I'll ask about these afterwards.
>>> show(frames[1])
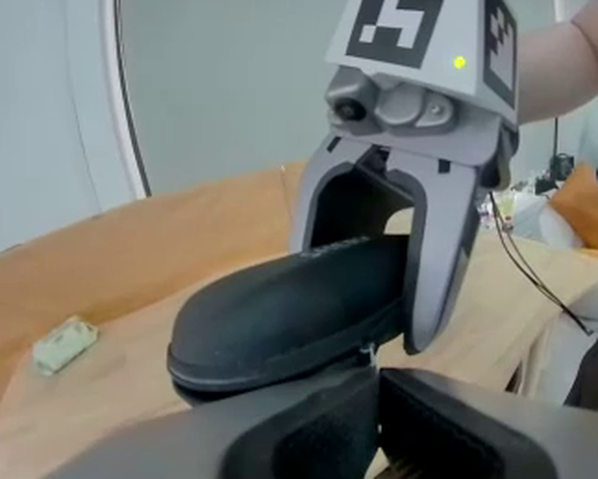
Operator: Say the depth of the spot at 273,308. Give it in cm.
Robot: Roughly 9.6 cm from the viewpoint.
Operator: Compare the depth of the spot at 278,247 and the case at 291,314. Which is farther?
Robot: The spot at 278,247, by depth.
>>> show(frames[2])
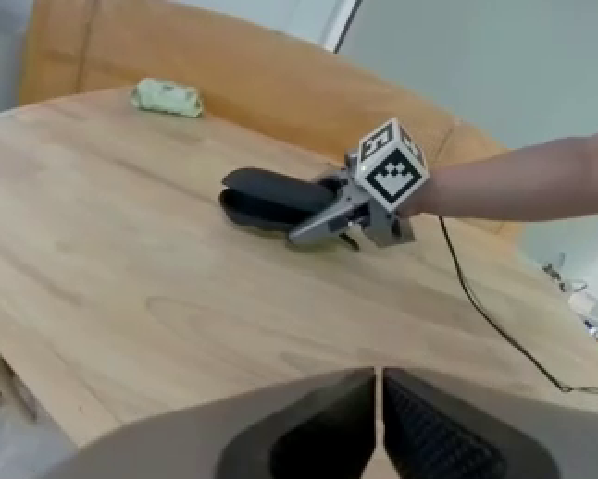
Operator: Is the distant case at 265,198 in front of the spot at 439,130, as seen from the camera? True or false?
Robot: True
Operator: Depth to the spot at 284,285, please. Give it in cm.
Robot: Somewhere near 34.7 cm.
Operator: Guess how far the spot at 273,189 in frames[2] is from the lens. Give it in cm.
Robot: Looks like 37.0 cm.
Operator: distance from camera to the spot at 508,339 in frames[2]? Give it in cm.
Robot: Maybe 38.7 cm.
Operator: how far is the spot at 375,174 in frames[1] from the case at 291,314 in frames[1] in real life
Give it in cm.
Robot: Around 10.2 cm.
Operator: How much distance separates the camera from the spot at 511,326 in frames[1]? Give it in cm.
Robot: Somewhere near 38.9 cm.
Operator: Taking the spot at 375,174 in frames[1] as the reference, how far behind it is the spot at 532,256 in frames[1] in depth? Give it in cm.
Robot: About 40.3 cm further away.
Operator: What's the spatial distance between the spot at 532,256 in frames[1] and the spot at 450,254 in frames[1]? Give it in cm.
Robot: Just about 70.0 cm.
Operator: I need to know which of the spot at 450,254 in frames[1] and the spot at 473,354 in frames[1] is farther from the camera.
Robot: My answer is the spot at 473,354 in frames[1].
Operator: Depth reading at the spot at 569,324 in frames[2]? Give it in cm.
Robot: Estimated at 48.9 cm.
